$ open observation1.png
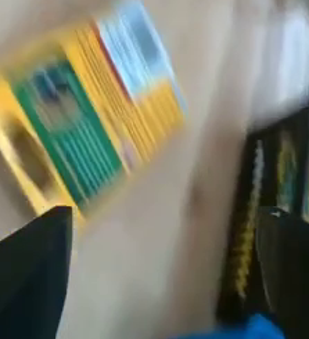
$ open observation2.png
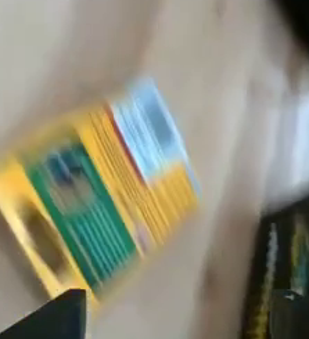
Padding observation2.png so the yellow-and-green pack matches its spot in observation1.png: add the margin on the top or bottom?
bottom

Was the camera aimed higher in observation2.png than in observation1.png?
yes

